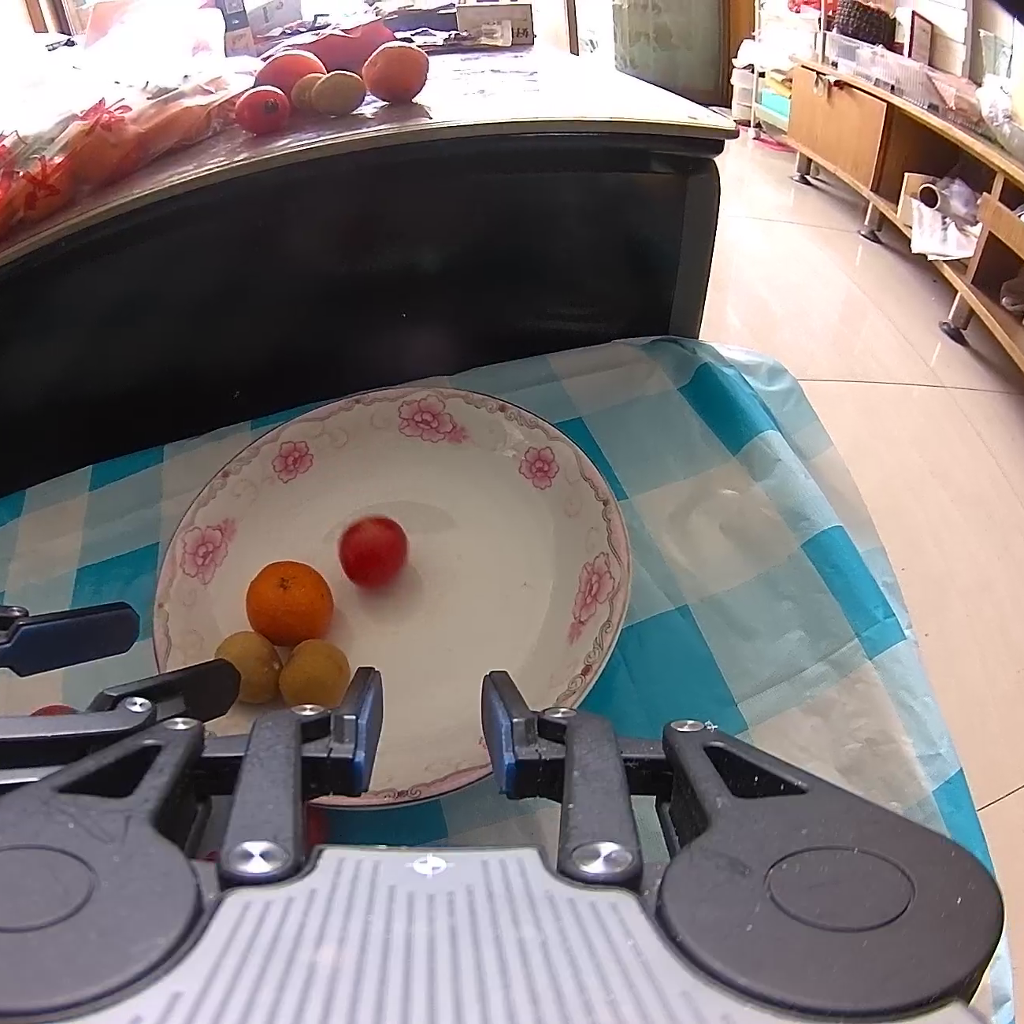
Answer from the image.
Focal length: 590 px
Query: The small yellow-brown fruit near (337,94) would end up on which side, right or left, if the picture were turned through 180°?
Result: right
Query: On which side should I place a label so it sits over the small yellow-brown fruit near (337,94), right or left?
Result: left
